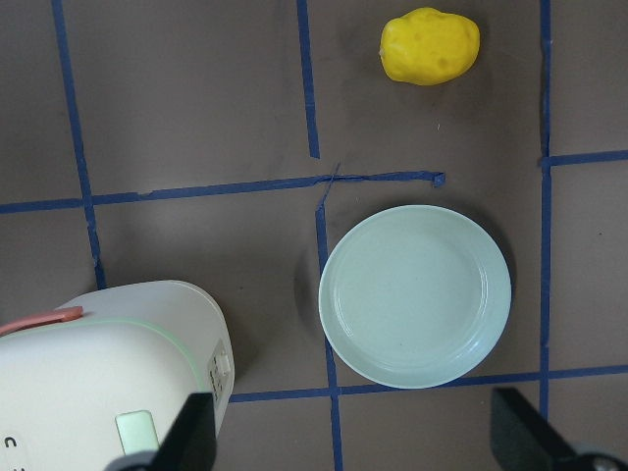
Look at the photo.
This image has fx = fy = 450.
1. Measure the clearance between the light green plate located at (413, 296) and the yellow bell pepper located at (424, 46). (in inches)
4.5
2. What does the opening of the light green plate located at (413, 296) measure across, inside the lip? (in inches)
7.4
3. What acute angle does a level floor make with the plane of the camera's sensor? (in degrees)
11
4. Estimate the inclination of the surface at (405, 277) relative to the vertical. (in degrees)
88
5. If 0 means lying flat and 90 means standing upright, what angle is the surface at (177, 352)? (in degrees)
72
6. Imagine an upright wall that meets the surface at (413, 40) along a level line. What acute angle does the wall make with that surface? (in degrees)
83
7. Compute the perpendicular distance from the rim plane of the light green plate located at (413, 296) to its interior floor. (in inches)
0.6
